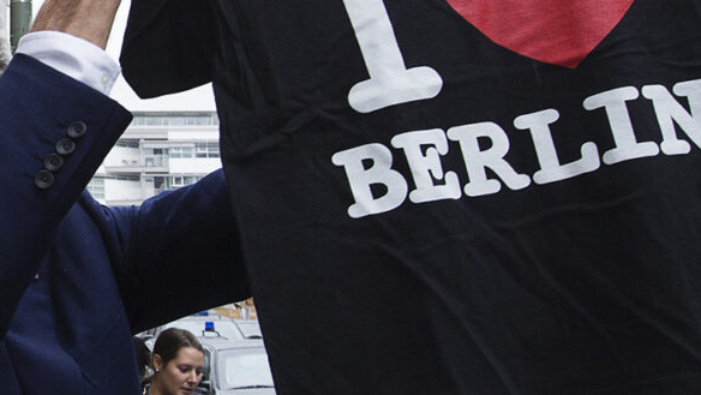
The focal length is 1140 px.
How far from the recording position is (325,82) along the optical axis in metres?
1.81

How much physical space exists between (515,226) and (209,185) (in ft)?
1.64

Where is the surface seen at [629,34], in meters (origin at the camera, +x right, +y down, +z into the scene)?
(0.43, -0.25, 1.83)

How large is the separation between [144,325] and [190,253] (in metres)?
0.21

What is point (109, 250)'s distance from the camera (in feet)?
5.89

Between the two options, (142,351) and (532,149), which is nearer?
(532,149)

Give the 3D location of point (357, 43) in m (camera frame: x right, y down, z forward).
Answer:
(0.01, -0.24, 1.83)

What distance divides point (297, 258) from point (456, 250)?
9.5 inches

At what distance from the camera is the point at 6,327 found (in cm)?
135

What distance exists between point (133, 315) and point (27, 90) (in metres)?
0.60

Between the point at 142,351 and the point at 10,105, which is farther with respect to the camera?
the point at 142,351

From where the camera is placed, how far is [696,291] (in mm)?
1775

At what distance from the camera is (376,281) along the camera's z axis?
5.73 ft

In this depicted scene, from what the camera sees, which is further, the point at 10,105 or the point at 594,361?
the point at 594,361

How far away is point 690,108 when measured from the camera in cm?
182

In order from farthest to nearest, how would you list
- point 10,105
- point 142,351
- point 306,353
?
point 142,351
point 306,353
point 10,105

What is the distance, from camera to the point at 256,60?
6.01 feet

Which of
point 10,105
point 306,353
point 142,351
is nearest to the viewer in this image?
point 10,105

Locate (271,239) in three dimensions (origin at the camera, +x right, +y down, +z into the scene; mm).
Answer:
(-120, 64, 1739)

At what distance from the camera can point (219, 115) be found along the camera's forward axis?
1.79 metres

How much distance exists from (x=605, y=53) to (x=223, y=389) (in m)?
10.9

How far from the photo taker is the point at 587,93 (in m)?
1.81

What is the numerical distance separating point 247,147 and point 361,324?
33 centimetres
